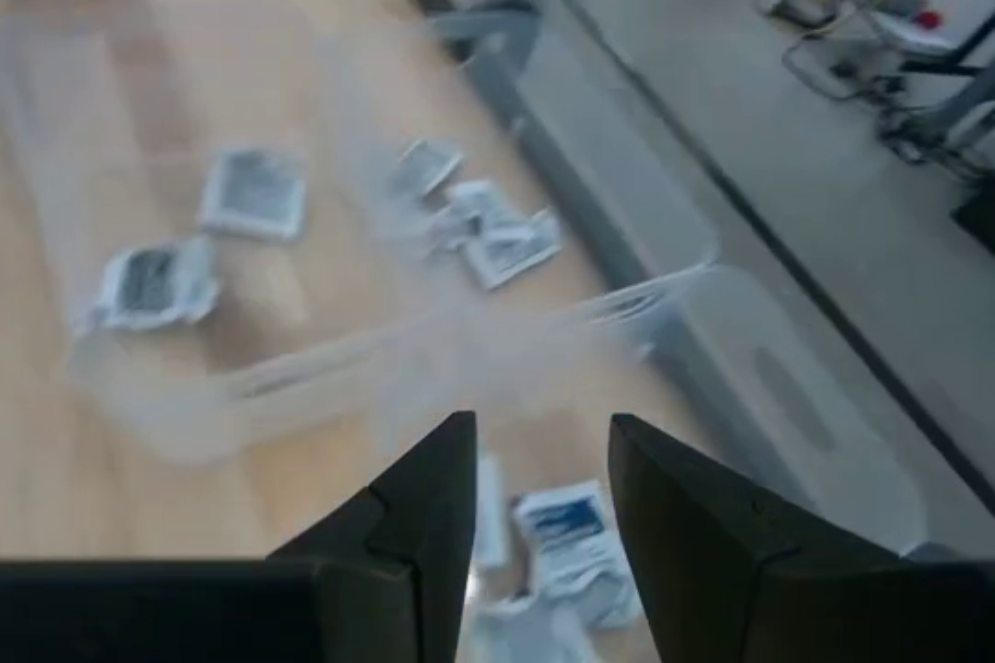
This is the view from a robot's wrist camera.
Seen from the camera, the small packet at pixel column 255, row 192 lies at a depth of 32.4 cm.
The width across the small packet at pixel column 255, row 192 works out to 5.0 cm.
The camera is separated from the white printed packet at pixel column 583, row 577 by 25.2 cm.
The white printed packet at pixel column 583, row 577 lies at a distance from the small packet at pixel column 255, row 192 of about 25.5 cm.
